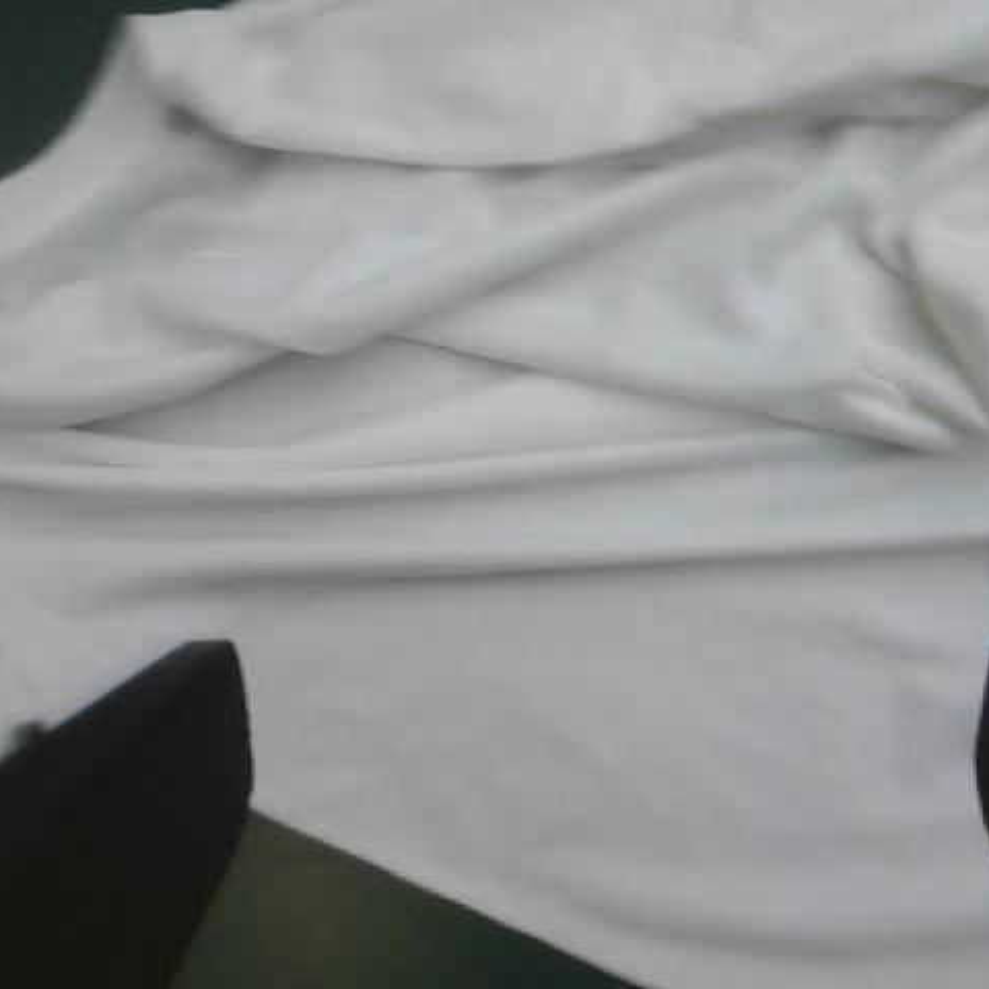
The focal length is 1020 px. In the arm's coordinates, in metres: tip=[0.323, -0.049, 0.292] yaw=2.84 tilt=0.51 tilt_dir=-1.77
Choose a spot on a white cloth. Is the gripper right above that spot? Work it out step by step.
White cloth: pixel (612, 392)
Where the gripper would land: (656, 634)
Offset right in the picture ~ -0.011 m
Offset up in the picture ~ 0.076 m
Picture right, in the arm's axes = (cos(yaw), sin(yaw)) = (cos(2.84), sin(2.84)) = (-0.955, 0.297)
Picture up, in the arm's axes = (-sin(yaw), cos(yaw)) = (-0.297, -0.955)
Move = offset right * picture right + offset up * picture up = -0.011 * (-0.955, 0.297) + 0.076 * (-0.297, -0.955) = (-0.012, -0.076) m
New position = tip + move = (0.323, -0.049) + (-0.012, -0.076) = (0.311, -0.125) m
Distance to move = sqrt((-0.012)**2 + (-0.076)**2) = 0.077 m
Lined up (within 0.02 m)? 0.077 >= 0.02, so no
